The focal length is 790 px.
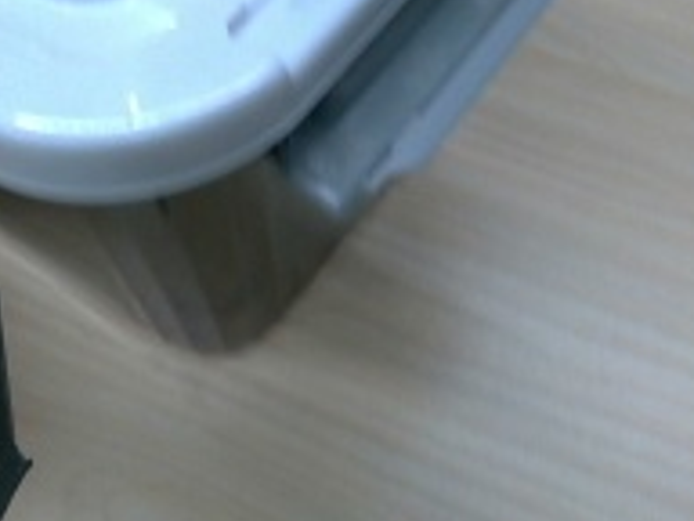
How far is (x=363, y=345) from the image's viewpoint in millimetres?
250

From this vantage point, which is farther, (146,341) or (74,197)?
(146,341)

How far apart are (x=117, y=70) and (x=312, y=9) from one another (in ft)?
0.12

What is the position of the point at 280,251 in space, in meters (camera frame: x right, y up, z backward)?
(-0.019, 0.002, -0.215)

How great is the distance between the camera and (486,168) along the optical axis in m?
0.28

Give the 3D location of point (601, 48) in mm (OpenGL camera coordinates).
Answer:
(99, 83, -314)

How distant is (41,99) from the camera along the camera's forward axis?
0.398ft

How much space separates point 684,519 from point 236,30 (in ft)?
0.60

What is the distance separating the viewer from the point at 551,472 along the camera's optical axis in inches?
9.08

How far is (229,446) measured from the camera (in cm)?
23.3

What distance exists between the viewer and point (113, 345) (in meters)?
0.25

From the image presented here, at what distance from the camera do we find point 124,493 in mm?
226

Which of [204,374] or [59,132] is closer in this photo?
[59,132]

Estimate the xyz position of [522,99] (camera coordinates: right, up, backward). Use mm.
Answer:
(65, 61, -301)

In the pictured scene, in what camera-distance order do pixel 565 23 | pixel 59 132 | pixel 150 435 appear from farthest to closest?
pixel 565 23 → pixel 150 435 → pixel 59 132

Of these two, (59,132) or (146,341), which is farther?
(146,341)

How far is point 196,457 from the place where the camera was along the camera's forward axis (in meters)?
0.23

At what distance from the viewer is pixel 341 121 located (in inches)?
6.29

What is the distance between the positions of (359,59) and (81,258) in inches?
4.13

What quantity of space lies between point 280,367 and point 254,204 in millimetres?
81

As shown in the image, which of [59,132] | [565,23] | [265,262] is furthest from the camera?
[565,23]

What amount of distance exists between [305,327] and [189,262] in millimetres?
83

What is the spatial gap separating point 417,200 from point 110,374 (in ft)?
0.39
